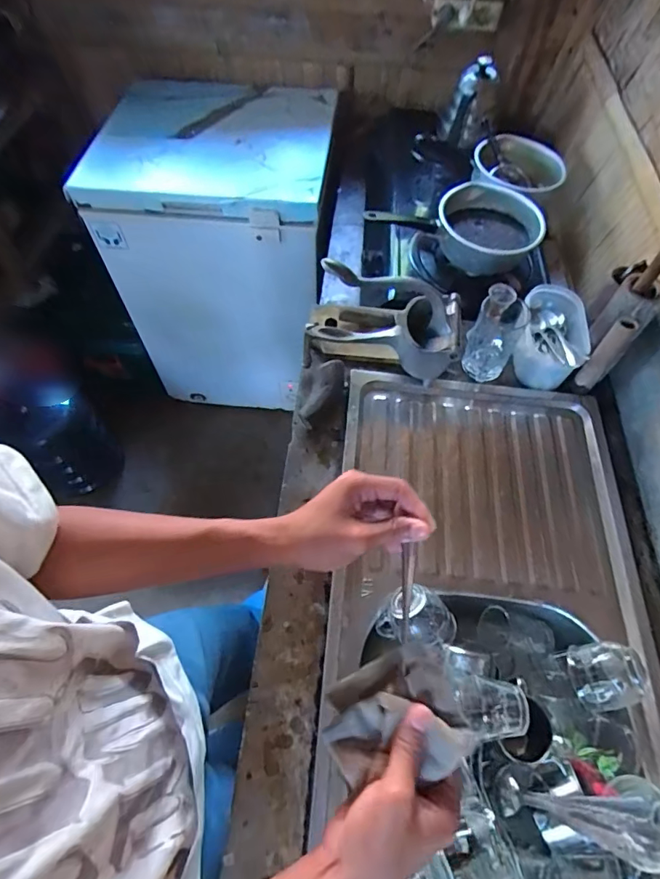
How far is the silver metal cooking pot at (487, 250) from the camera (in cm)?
92.6
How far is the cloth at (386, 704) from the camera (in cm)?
36.8
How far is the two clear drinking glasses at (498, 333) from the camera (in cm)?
75.9
